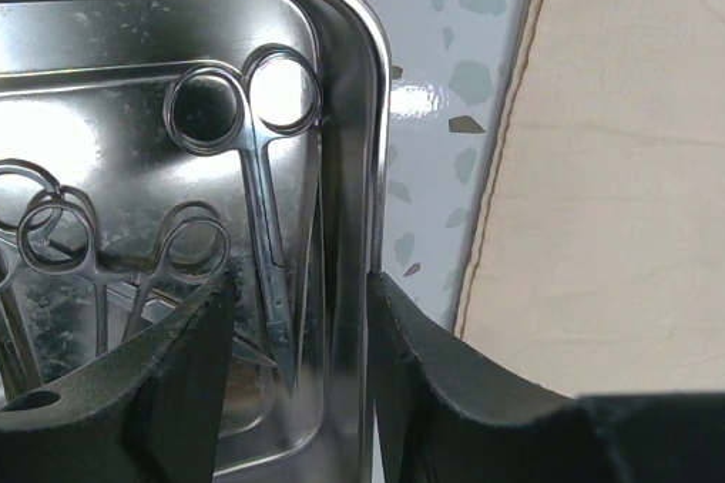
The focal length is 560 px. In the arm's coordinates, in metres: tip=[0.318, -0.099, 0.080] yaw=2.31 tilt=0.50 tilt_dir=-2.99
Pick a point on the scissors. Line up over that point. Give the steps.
Scissors: at (248, 136)
Spot straight below the gripper: (257, 182)
Offset right in the image ~ -0.002 m
Offset up in the image ~ 0.018 m
Image right, in the arm's axes = (cos(yaw), sin(yaw)) = (cos(2.31), sin(2.31)) = (-0.674, 0.739)
Image up, in the arm's axes = (-sin(yaw), cos(yaw)) = (-0.739, -0.674)
Move = offset right * image right + offset up * image up = -0.002 * (-0.674, 0.739) + 0.018 * (-0.739, -0.674) = (-0.012, -0.014) m
New position = tip + move = (0.318, -0.099) + (-0.012, -0.014) = (0.306, -0.113) m
Length of the move = sqrt((-0.012)**2 + (-0.014)**2) = 0.018 m
Lined up to begin with (within 0.02 m)? 0.018 < 0.02, so yes
